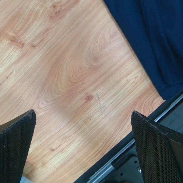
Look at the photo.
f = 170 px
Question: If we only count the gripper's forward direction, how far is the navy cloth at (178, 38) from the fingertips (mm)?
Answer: Estimated 202 mm.

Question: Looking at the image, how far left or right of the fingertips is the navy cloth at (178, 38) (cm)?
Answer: Roughly 18.0 cm right.

